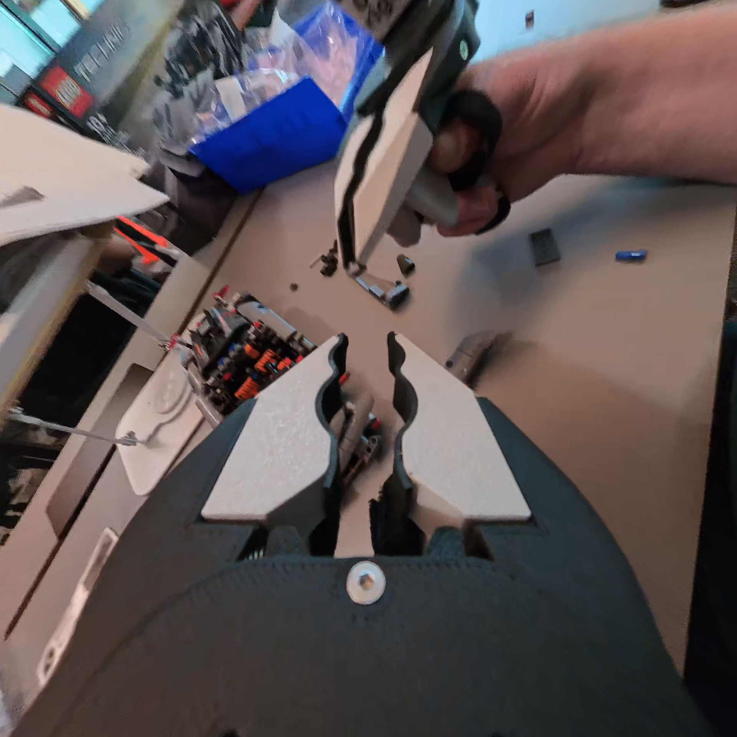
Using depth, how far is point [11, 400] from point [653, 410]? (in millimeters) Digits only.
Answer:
471
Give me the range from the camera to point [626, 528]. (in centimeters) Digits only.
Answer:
16.0
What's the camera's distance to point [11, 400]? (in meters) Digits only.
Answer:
0.262
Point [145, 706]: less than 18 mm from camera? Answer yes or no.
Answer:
no
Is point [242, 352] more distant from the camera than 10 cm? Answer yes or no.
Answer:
yes
